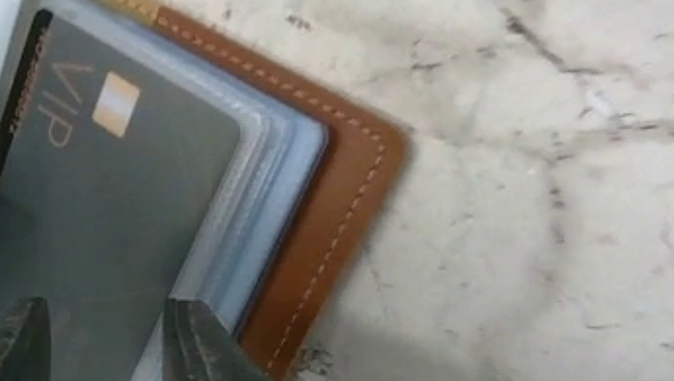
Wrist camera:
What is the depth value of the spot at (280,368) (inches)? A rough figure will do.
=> 7 in
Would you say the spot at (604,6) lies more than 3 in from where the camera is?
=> Yes
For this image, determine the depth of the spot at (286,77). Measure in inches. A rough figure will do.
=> 7 in
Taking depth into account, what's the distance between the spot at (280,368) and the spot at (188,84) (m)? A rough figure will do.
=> 0.06 m
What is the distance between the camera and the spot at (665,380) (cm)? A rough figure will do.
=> 15 cm
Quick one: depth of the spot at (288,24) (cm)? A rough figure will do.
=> 17 cm
